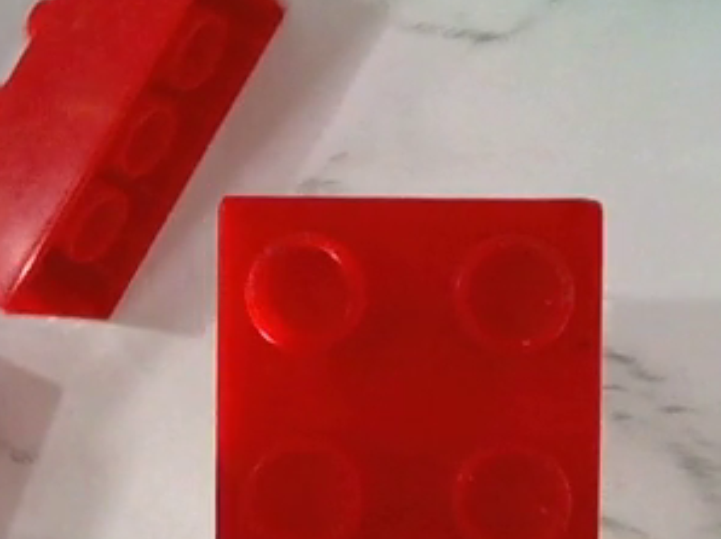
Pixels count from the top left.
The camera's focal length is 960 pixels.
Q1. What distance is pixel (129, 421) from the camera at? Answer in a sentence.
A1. Along the camera's viewing axis, pixel (129, 421) is 17 centimeters out.

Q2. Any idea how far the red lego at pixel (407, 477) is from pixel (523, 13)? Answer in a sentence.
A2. Measured point to point, the red lego at pixel (407, 477) and pixel (523, 13) are 11 centimeters apart.

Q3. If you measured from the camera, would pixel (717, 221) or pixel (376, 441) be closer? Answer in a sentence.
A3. Comparing pixel (717, 221) with pixel (376, 441), the nearer to the camera is pixel (376, 441).

